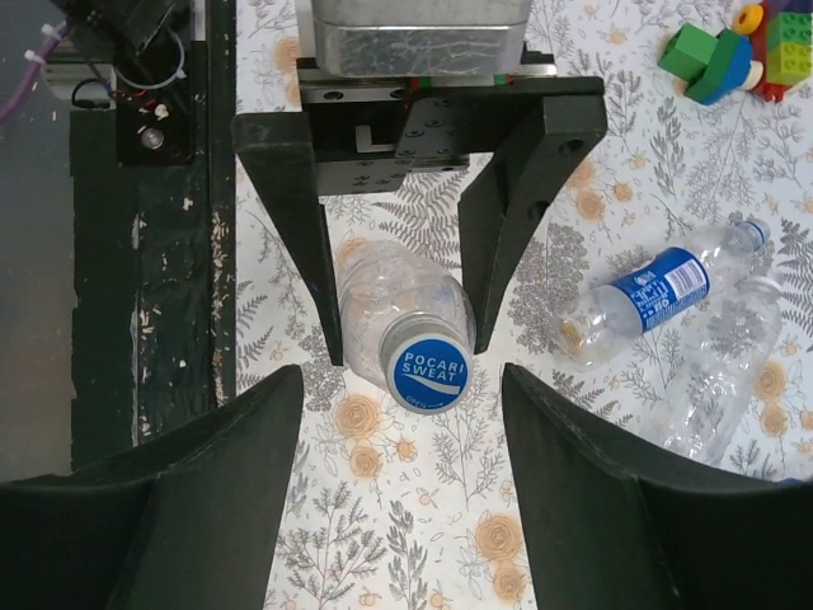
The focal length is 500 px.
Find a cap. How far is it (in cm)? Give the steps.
Position in the image: (424, 356)
Edge pixels: (383, 367), (470, 362)
Apparent size = √((470 − 383)² + (367 − 362)²) = 87 px
Real size ≈ 2.9 cm
Depth = focal length × real size ÷ apparent size = 500 × 2.9 ÷ 87 = 16.7 cm
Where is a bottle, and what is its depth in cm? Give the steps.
Position in the image: (602, 323)
Edge pixels: (559, 348), (767, 229)
Apparent size = √((767 − 559)² + (348 − 229)²) = 240 px
Real size ≈ 22.9 cm
Depth = focal length × real size ÷ apparent size = 500 × 22.9 ÷ 240 = 47.7 cm
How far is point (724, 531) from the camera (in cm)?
4.9
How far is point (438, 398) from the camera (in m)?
0.169
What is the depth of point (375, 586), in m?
0.443
